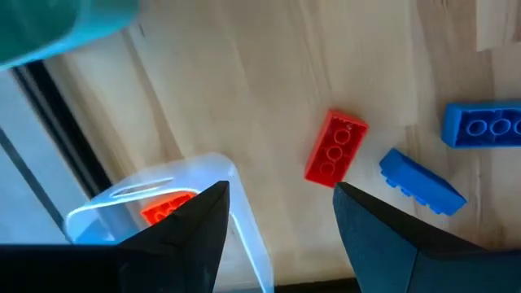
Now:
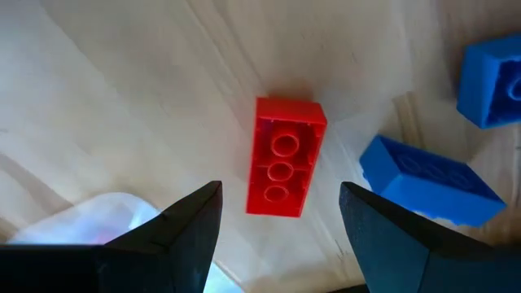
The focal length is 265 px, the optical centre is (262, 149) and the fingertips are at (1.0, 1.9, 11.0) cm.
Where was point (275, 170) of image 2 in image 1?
[331, 152]
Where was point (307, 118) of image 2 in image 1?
[357, 122]
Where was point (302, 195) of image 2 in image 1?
[342, 174]
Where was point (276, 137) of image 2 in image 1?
[338, 130]
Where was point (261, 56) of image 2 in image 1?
[337, 82]
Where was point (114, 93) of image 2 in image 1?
[247, 92]
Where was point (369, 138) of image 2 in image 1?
[387, 149]
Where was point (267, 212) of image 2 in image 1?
[318, 181]
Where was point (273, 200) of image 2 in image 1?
[325, 173]
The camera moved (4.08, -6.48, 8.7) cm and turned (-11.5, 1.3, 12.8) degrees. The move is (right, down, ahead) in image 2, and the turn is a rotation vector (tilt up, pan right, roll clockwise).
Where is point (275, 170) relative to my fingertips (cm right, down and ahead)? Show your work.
Match in image 1: (331, 152)
Lens distortion: small
Corrected for the turn = (331, 152) rotated by (11.5, -1.3, -12.8) degrees = (319, 84)
Parallax in y = 84 − 170 = -86 px
Pixels from centre = 84 − 149 = -65 px
Depth = (focal length × move down − pixels from centre × move ahead) ÷ parallax = (265 × (-6.48) − (-65) × 8.7) ÷ (-86) = (-1717.2 − (-565.5)) ÷ (-86) = -1151.7 ÷ (-86) = 13.4 cm
Right of the camera = (x − centre x) × depth ÷ focal length = (275 − 262) × 13.4 ÷ 265 = 0.7 cm
Down from the camera = (y − centre y) × depth ÷ focal length = (170 − 149) × 13.4 ÷ 265 = 1.1 cm
Offset = (right, down, depth) − fingertips = (0.7, 1.1, 13.4) − (1.0, 1.9, 11.0) = (-0.3, -0.8, 2.4) cm
Would closing now pinch that exact spot? no
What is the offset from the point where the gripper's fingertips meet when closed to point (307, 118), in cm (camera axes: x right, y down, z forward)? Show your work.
Match in image 1: (357, 122)
Lens distortion: small
Corrected for the turn = (357, 122) rotated by (11.5, -1.3, -12.8) degrees = (340, 46)
Parallax in y = 46 − 118 = -72 px
Pixels from centre = 46 − 149 = -103 px
Depth = (focal length × move down − pixels from centre × move ahead) ÷ parallax = (265 × (-6.48) − (-103) × 8.7) ÷ (-72) = (-1717.2 − (-896.1)) ÷ (-72) = -821.1 ÷ (-72) = 11.4 cm
Right of the camera = (x − centre x) × depth ÷ focal length = (307 − 262) × 11.4 ÷ 265 = 1.9 cm
Down from the camera = (y − centre y) × depth ÷ focal length = (118 − 149) × 11.4 ÷ 265 = -1.3 cm
Offset = (right, down, depth) − fingertips = (1.9, -1.3, 11.4) − (1.0, 1.9, 11.0) = (0.9, -3.2, 0.4) cm
Would closing now pinch that exact spot? no
